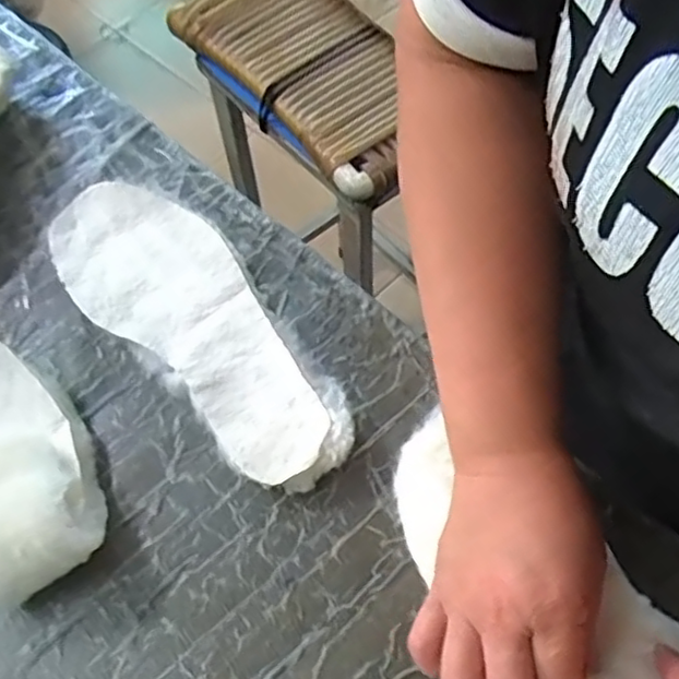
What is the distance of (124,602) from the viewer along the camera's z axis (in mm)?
392

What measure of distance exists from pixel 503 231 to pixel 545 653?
18.7cm

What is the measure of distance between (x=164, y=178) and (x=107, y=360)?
0.488ft

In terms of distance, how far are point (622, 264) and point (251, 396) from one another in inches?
9.81

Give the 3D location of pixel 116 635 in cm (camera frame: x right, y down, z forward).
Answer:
(-12.5, 16.6, 38.2)

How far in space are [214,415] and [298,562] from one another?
10.2 cm

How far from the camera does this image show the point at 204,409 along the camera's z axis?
0.430 meters

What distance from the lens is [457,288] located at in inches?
13.29

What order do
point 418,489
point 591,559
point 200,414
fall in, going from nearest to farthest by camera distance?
point 591,559
point 418,489
point 200,414

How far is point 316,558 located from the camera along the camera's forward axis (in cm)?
39.5

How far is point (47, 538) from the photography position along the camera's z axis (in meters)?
0.361

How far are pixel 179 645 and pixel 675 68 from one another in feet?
1.134

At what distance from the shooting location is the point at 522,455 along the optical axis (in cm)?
32.2

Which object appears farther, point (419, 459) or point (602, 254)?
point (419, 459)

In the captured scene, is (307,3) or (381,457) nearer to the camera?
(381,457)

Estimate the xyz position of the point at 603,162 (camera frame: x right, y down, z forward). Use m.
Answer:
(0.085, -0.056, 0.241)

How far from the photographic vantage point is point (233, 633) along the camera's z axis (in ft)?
1.234

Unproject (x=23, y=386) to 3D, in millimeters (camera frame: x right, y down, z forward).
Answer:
(-194, 31, 441)

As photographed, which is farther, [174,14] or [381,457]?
[174,14]

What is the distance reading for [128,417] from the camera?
45.2 centimetres

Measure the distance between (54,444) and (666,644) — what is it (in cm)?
35.5

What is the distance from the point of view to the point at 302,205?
1.325 metres

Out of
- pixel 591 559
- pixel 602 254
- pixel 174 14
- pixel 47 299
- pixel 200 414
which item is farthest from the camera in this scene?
pixel 174 14
